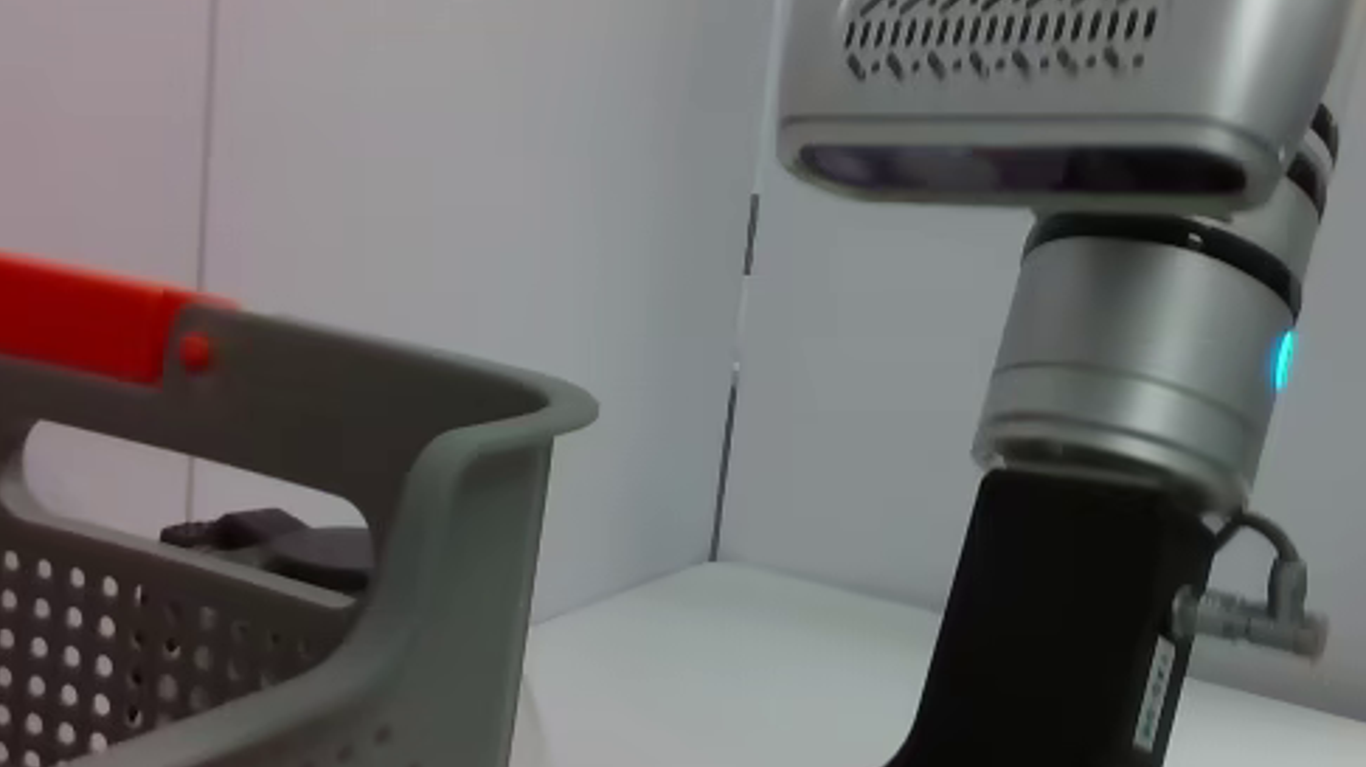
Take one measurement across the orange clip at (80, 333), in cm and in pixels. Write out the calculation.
Actual size ≈ 2.4 cm
Endpoints: (73, 369), (93, 273)
Size in the image = √((93 - 73)² + (369 - 273)²) = 98 px
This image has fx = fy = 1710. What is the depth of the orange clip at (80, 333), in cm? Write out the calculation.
Depth = focal length × actual size / size in the image = 1710 × 2.4 / 98 = 41.9 cm
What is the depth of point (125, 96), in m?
0.54
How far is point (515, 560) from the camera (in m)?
0.33
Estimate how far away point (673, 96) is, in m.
0.84
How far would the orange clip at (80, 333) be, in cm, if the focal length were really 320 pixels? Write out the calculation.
Depth = focal length × actual size / size in the image = 320 × 2.4 / 98 = 7.8 cm
